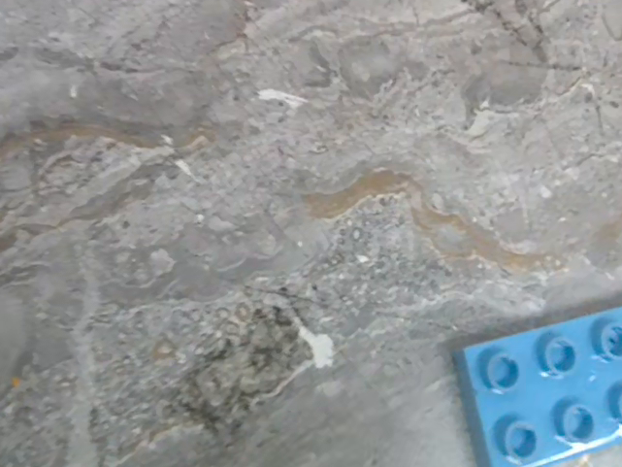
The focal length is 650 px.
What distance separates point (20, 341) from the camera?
0.165 m

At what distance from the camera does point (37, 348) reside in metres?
0.165

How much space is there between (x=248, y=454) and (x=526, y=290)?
8.4cm

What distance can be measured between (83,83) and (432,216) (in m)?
0.099

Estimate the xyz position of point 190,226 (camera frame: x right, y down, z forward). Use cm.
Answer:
(-3.0, -0.2, 17.4)

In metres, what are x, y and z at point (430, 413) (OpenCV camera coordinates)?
(0.032, 0.044, 0.169)

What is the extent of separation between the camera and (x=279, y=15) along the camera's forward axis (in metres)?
0.187

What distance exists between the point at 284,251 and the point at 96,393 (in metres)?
0.055

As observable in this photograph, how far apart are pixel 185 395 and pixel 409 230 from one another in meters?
0.070

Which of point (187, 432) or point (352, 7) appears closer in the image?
point (187, 432)

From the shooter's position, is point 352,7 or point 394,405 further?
point 352,7

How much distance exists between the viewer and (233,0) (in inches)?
7.36

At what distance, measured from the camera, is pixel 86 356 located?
0.166 metres

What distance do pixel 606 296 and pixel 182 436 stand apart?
0.120 meters

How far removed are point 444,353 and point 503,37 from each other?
91 mm

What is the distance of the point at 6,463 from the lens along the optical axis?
160 mm

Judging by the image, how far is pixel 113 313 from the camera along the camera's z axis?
168mm

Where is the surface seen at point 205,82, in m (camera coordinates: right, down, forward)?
(-0.028, -0.039, 0.182)

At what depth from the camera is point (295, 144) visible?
180 mm

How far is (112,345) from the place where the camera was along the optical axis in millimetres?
167
